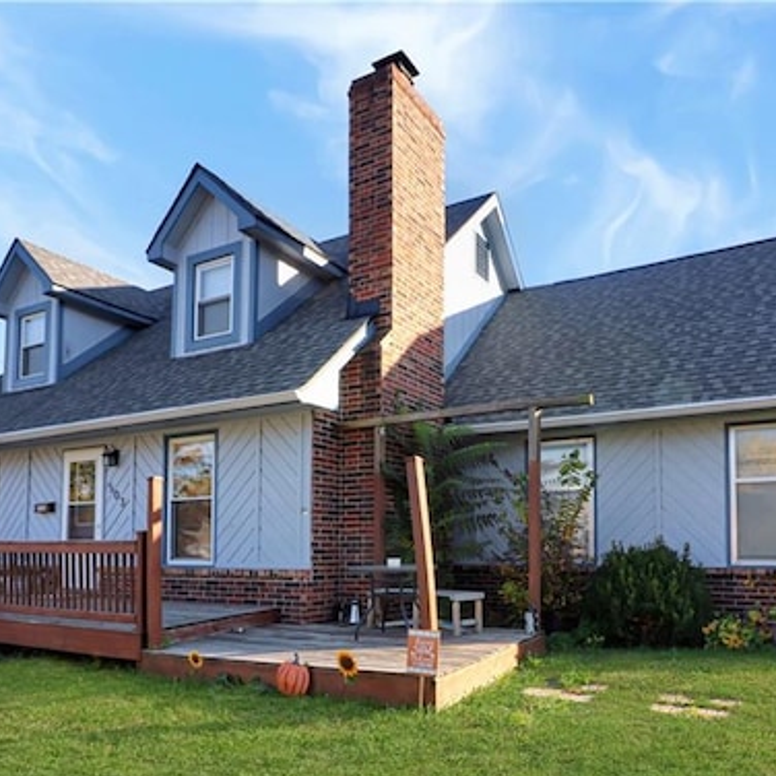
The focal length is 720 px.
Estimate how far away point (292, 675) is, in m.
5.730
